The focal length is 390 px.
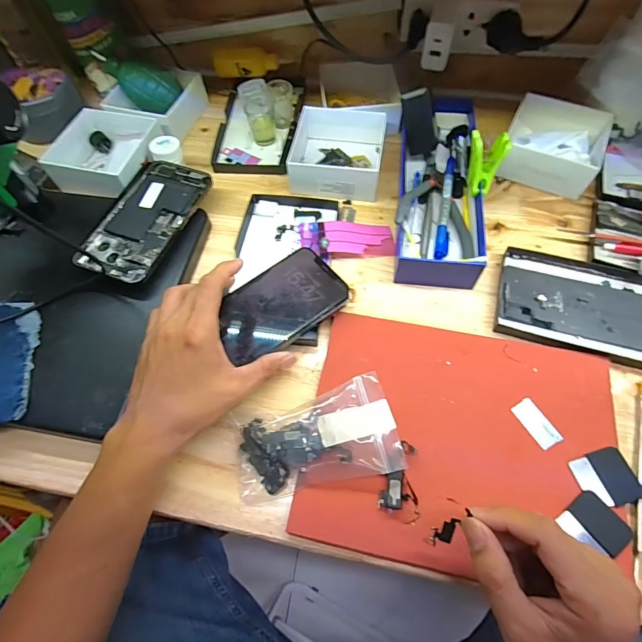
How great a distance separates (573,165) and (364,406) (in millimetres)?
347

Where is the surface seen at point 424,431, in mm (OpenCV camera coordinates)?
(86, 91, 322)

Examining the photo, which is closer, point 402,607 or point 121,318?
point 121,318

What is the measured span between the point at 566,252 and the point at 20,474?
55.2cm

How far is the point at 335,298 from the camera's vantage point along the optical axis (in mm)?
362

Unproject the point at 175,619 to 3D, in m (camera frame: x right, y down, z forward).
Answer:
(-0.152, 0.310, 0.403)

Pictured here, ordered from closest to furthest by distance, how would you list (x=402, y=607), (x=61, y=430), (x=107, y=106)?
(x=61, y=430)
(x=107, y=106)
(x=402, y=607)

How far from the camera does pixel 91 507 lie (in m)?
0.27

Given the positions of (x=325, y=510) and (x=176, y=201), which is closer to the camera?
(x=325, y=510)

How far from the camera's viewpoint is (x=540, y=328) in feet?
1.21

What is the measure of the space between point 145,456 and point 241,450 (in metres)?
0.08

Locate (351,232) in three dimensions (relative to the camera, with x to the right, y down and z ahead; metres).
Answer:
(0.033, -0.097, 0.424)

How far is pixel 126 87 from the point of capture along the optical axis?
0.49 metres

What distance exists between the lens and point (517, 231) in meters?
0.43

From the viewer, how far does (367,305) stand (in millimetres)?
391

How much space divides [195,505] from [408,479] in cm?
17.1

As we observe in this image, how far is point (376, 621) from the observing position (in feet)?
2.68

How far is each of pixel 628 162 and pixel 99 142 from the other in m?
0.65

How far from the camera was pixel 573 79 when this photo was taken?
0.45 meters

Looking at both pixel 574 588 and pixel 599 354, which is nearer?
pixel 574 588

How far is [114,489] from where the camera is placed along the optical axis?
27.0 centimetres

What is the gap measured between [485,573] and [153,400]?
246mm

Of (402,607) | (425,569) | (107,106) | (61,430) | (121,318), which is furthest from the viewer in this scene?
(402,607)
